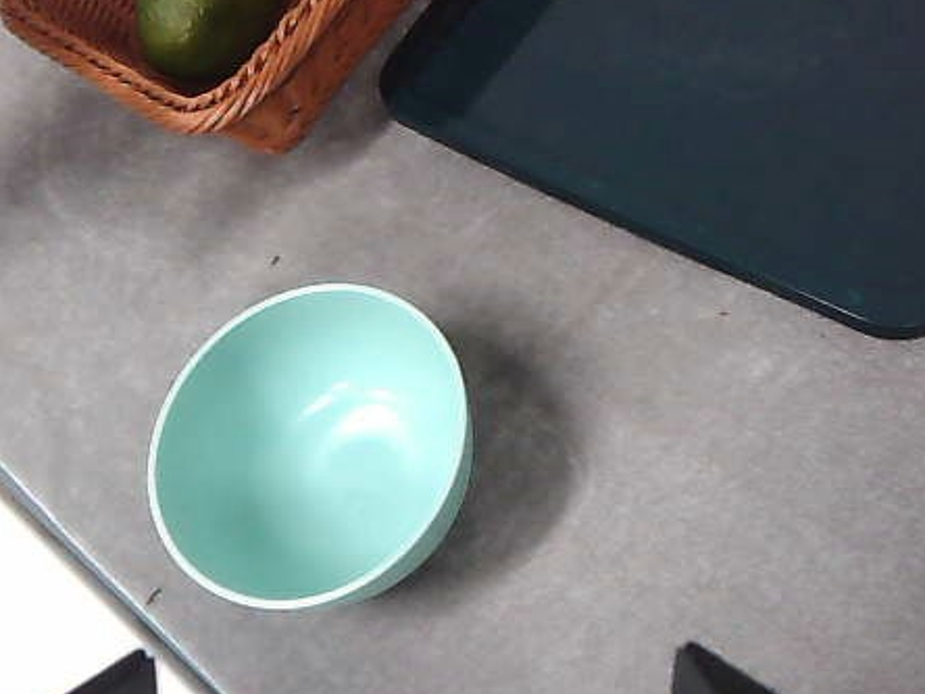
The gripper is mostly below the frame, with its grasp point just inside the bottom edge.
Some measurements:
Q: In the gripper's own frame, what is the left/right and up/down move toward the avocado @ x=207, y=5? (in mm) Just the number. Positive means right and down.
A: (-97, -107)
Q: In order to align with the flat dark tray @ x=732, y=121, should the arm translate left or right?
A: right
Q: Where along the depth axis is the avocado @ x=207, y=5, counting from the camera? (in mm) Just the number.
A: 440
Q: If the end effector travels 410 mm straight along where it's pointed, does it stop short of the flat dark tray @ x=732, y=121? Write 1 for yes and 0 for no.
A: 0
